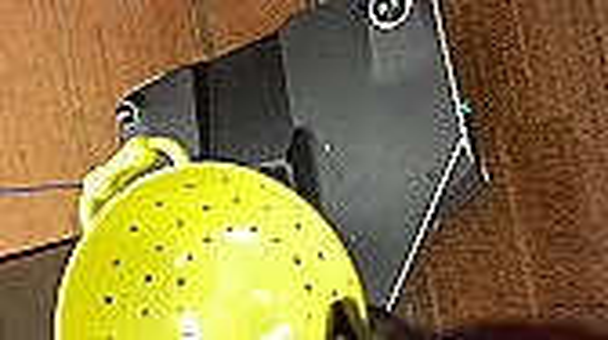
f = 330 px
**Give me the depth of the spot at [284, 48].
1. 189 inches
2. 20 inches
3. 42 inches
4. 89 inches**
2

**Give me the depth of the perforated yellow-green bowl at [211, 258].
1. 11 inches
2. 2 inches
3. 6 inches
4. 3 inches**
3

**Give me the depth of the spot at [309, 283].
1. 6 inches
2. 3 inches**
1

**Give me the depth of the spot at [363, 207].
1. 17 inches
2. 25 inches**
1

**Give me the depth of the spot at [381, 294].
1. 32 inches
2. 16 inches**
2

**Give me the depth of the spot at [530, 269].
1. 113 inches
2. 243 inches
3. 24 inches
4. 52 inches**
3

